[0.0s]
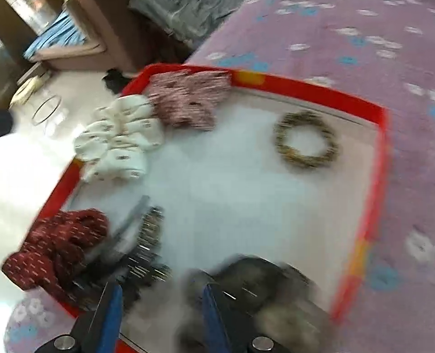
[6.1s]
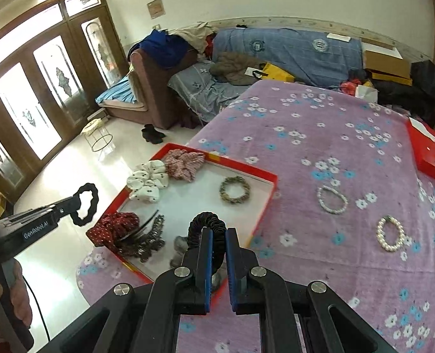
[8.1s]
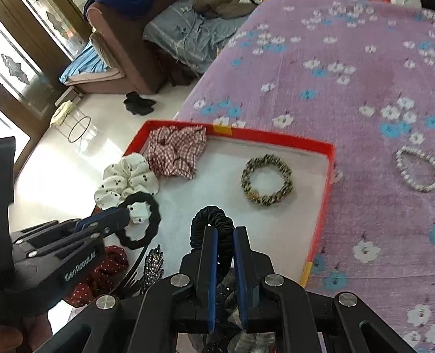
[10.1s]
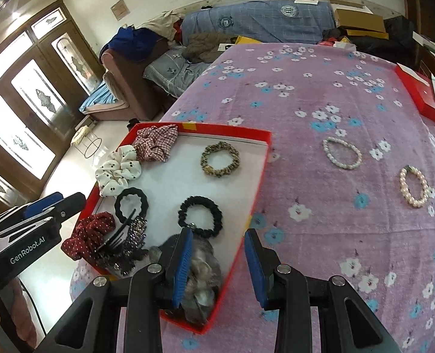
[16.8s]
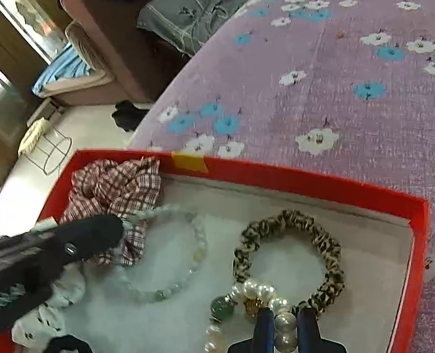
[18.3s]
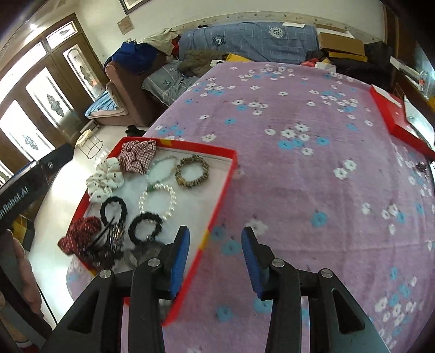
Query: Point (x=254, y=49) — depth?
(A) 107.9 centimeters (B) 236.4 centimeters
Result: A
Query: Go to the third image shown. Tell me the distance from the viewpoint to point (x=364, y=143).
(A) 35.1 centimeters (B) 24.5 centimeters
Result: B
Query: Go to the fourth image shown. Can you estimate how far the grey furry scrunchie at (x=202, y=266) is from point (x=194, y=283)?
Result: 1.7 centimeters
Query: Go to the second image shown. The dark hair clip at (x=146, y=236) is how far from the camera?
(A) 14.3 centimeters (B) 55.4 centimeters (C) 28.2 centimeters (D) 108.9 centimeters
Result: C
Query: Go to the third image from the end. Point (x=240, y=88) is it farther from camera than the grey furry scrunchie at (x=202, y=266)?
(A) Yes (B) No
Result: A
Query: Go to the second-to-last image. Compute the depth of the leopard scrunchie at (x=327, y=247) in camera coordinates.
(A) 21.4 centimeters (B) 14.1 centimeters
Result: B
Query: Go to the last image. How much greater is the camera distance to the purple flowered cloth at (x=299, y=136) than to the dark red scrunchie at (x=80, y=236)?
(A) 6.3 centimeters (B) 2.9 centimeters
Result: A
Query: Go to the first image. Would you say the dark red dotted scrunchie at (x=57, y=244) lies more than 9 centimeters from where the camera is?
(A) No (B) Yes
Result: B
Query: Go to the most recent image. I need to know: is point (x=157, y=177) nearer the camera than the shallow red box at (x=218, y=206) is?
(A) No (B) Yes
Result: A
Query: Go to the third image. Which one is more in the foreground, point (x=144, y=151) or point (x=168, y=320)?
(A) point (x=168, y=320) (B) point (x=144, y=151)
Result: A
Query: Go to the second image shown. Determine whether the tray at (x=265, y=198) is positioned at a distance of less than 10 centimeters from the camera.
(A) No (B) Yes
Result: A
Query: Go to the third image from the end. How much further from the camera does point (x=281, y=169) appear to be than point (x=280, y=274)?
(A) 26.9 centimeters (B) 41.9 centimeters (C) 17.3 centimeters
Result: C
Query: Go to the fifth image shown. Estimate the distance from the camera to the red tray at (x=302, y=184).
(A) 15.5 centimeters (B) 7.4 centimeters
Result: A
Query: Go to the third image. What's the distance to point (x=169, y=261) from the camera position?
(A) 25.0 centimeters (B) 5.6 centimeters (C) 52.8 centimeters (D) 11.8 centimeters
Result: A
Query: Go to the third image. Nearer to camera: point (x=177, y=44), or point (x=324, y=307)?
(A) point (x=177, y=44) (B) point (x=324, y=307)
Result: B
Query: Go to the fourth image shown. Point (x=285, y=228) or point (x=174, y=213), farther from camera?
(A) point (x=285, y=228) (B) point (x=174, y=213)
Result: B
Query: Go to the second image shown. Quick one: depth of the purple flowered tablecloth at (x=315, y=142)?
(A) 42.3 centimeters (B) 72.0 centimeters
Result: A
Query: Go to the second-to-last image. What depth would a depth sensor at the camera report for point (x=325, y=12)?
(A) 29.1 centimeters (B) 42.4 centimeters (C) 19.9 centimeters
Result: A
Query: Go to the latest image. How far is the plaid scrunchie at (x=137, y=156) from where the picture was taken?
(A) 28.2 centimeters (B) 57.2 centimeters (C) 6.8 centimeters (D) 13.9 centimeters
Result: A
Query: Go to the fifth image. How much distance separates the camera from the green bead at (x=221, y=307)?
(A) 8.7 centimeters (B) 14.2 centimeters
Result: B
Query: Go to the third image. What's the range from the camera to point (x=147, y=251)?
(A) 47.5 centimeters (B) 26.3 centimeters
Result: B
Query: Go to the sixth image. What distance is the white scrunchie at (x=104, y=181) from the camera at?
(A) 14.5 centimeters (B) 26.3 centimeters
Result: B
